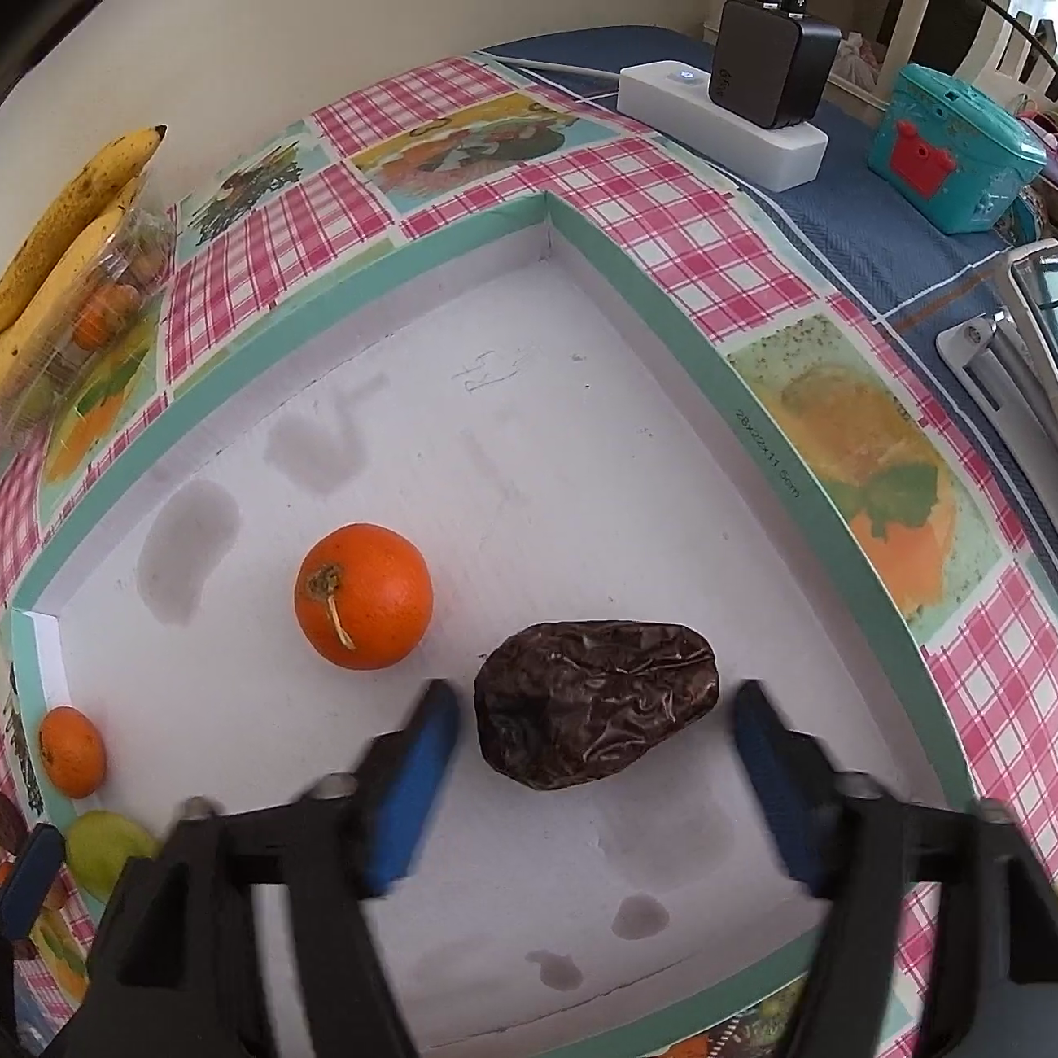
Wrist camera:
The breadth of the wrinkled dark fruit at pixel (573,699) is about 3.3cm.
